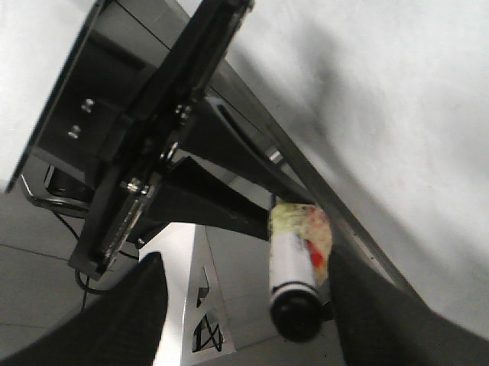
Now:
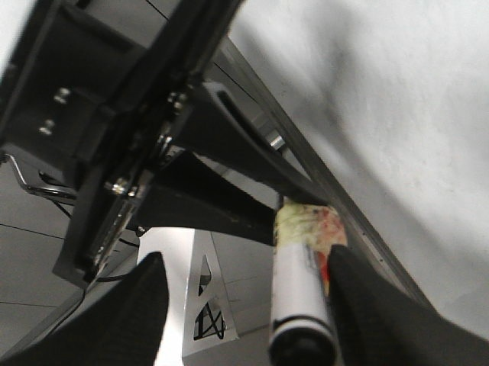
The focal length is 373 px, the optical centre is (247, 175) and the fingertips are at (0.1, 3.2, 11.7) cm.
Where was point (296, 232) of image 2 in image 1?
[288, 224]
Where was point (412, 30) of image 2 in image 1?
[388, 47]
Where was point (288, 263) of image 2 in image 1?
[282, 247]
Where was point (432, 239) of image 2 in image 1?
[416, 234]
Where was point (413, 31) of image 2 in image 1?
[388, 48]
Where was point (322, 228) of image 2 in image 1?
[309, 221]
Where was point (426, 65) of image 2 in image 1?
[401, 77]
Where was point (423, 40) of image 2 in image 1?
[397, 55]
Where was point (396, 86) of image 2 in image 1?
[376, 96]
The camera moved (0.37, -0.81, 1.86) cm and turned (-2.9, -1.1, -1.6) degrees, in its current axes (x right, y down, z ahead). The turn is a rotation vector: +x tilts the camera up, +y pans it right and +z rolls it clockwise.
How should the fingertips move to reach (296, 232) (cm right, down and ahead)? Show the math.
Match in image 1: (288, 224)
Lens distortion: small
Corrected for the turn = (288, 224) rotated by (2.9, 1.1, 1.6) degrees = (294, 206)
Disparity in y = 206 − 232 = -26 px
Pixels from centre = 206 − 175 = 31 px
Depth = (focal length × move down − pixels from centre × move ahead) / disparity = (373 × (-0.81) − 31 × 1.86) / (-26) = (-302.13 − 57.66) / (-26) = -359.79 / (-26) = 13.8 cm
Right of the camera = (x − centre x) × depth / focal length = (296 − 247) × 13.8 / 373 = 1.8 cm
Down from the camera = (y − centre y) × depth / focal length = (232 − 175) × 13.8 / 373 = 2.1 cm
From the fingertips = (right, down, depth) − fingertips = (1.8, 2.1, 13.8) − (0.1, 3.2, 11.7) = (1.7, -1.1, 2.1) cm
Between the fingers? no
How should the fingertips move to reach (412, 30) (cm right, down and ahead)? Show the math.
Match in image 1: (388, 47)
Lens distortion: small
Corrected for the turn = (388, 47) rotated by (2.9, 1.1, 1.6) degrees = (403, 29)
Disparity in x = 403 − 412 = -9 px, too small to triangulate
Depth ≈ 16.9 cm
Right of the camera = (x − centre x) × depth / focal length = (412 − 247) × 16.9 / 373 = 7.5 cm
Down from the camera = (y − centre y) × depth / focal length = (30 − 175) × 16.9 / 373 = -6.6 cm
From the fingertips = (right, down, depth) − fingertips = (7.5, -6.6, 16.9) − (0.1, 3.2, 11.7) = (7.4, -9.8, 5.2) cm
Between the fingers? no
